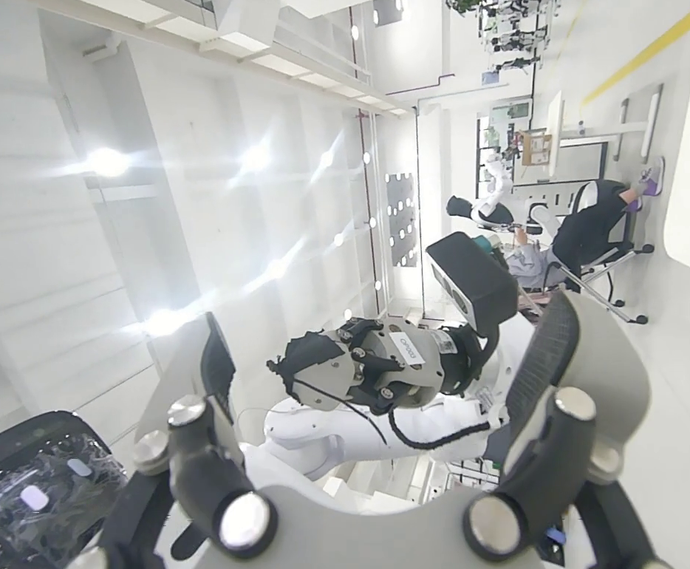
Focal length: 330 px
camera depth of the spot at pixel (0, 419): 402.9 cm.
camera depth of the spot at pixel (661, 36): 199.5 cm.
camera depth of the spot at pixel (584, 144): 284.5 cm.
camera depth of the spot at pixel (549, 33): 488.7 cm.
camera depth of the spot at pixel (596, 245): 227.0 cm.
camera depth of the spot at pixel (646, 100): 214.5 cm.
